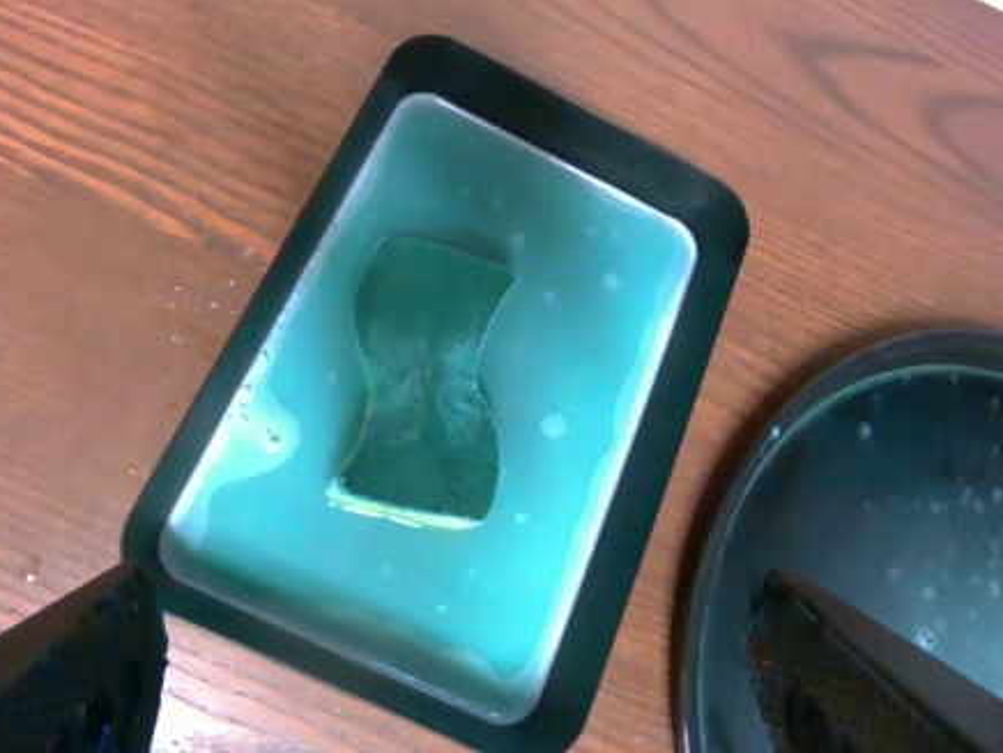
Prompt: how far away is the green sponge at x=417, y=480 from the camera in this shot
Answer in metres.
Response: about 0.299 m

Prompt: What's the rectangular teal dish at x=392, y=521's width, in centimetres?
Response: about 20.6 cm

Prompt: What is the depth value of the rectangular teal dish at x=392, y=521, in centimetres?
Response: about 32.1 cm

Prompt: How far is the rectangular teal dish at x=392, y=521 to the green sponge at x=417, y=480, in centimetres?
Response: about 3.4 cm

